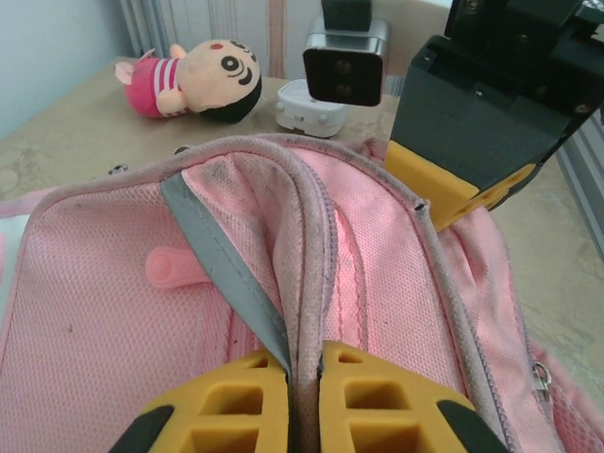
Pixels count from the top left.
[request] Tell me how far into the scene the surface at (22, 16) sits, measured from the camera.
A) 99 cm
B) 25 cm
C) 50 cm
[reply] C) 50 cm
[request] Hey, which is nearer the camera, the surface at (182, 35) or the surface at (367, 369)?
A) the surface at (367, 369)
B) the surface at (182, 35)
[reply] A) the surface at (367, 369)
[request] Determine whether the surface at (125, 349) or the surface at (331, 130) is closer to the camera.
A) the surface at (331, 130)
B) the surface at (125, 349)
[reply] B) the surface at (125, 349)
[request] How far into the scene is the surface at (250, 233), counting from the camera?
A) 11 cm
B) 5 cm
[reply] A) 11 cm
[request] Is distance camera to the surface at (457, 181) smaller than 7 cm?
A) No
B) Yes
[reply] A) No
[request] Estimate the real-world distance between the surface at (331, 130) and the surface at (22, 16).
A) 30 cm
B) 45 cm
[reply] B) 45 cm
